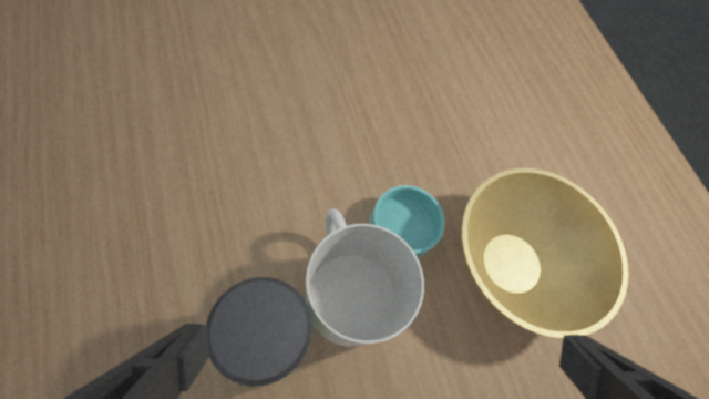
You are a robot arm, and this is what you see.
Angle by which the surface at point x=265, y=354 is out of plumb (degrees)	90
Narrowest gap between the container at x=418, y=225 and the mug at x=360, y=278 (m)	0.012
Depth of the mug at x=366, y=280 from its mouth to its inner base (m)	0.083
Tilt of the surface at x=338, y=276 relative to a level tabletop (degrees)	0
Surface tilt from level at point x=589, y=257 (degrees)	55
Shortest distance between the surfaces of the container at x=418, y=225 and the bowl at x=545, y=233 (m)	0.020
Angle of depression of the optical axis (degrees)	65
